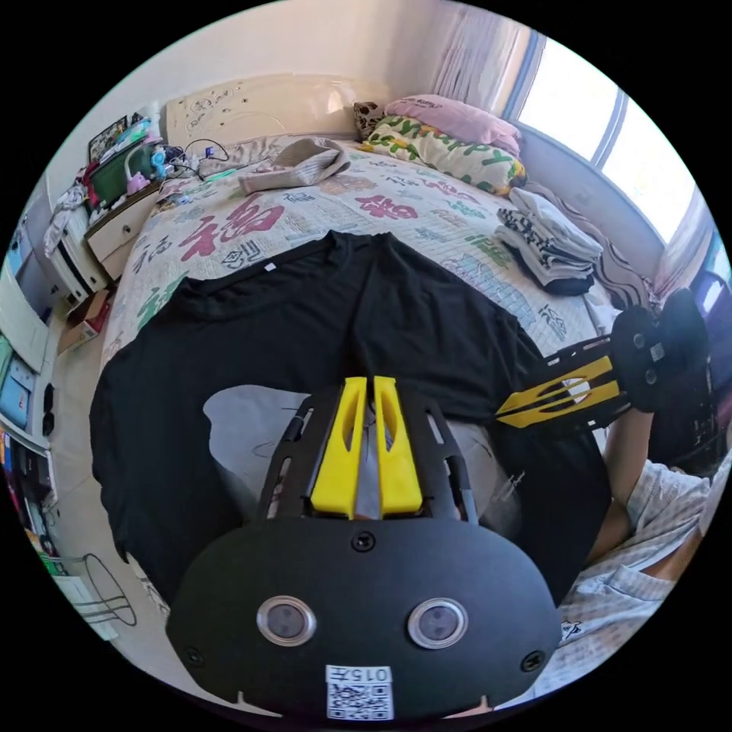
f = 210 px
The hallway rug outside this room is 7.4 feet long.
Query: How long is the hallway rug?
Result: 7.4 feet
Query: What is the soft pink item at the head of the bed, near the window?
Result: A pillow
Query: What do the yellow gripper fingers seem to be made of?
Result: They seem to be made of plastic.
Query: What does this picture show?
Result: A fisheye view of a bedroom where two black grippers with yellow fingers are held over a dark garment spread on a bed with a patterned cover.
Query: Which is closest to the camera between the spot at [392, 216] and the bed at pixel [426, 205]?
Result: spot at [392, 216]
